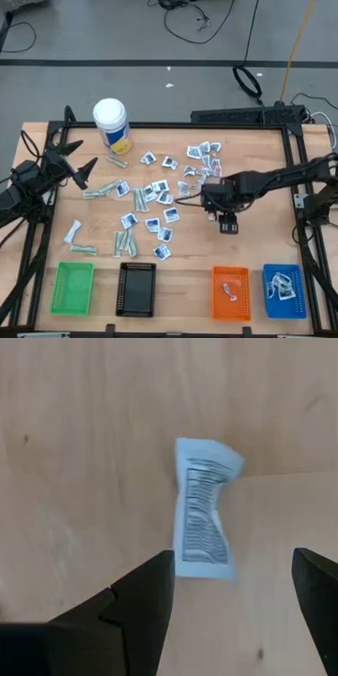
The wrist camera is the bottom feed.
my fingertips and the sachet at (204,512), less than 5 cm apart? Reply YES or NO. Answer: YES
